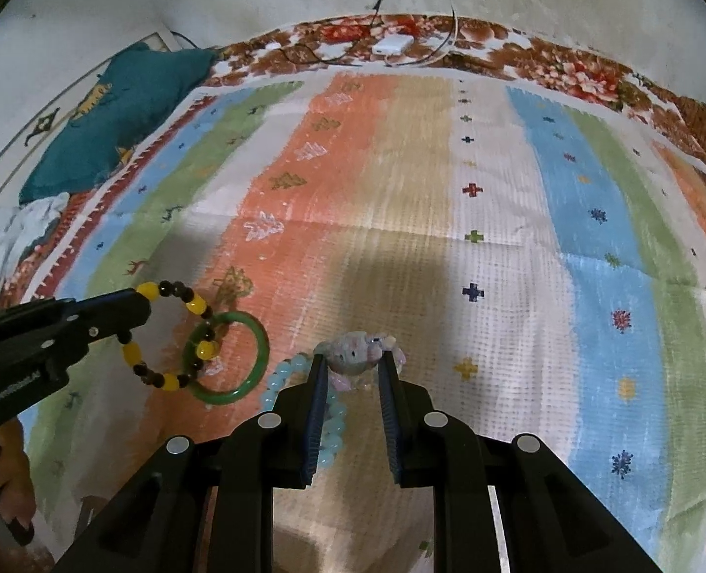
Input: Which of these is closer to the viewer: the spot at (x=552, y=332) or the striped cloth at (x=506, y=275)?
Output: The spot at (x=552, y=332)
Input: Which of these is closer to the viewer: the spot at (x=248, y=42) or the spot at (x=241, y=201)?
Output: The spot at (x=241, y=201)
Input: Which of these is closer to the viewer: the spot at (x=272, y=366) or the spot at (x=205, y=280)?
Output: The spot at (x=272, y=366)
